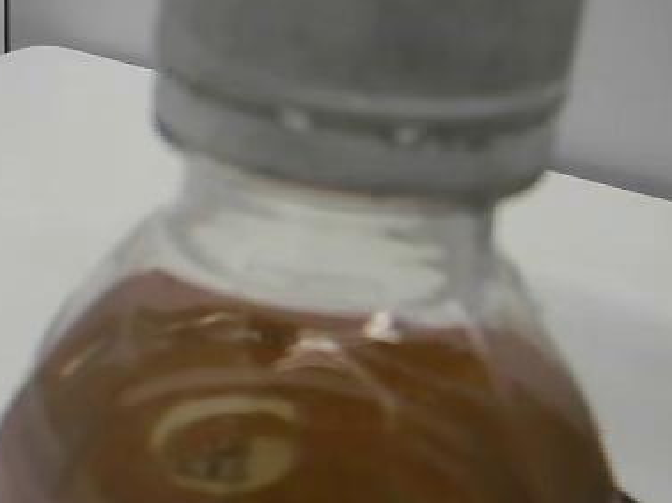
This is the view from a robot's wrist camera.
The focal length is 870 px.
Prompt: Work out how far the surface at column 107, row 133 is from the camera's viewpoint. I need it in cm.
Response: Roughly 57.7 cm from the viewpoint.

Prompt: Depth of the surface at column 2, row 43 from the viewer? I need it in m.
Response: I'd estimate 0.775 m.

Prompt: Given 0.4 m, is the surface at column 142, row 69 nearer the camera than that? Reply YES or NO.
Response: NO

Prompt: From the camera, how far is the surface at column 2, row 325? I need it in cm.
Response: The camera is 36.8 cm from the surface at column 2, row 325.

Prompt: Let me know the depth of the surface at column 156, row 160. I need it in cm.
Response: About 55.1 cm from the camera.

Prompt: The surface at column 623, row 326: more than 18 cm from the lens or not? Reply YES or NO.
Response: YES

